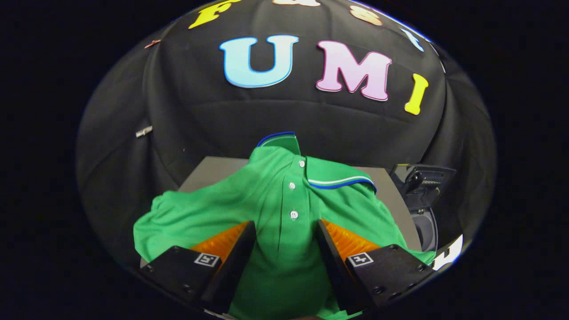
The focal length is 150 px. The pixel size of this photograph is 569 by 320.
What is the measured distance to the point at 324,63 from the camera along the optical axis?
1.504 feet

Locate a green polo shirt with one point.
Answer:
(284,200)

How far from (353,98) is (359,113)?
9.7 centimetres

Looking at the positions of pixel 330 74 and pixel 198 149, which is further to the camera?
pixel 198 149

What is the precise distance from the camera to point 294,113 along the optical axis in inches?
24.91

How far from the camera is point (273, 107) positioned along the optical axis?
614 millimetres

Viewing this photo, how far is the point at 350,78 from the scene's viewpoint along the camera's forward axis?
49.5 centimetres

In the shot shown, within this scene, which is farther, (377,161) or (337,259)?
(377,161)

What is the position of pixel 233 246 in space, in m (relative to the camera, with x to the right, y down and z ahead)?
(-0.043, 0.072, 0.091)

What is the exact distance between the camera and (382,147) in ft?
2.400

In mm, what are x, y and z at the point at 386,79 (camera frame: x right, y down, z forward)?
(468, -477, 456)

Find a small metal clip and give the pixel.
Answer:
[143, 131]

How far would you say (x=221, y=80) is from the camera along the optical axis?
0.514 metres

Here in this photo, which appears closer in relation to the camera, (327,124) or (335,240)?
(335,240)

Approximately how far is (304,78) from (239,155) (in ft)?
1.918

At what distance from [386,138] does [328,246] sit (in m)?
0.834

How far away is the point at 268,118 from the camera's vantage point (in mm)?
654

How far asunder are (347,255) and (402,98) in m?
0.860

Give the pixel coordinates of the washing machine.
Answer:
(422, 182)

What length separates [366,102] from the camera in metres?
0.569
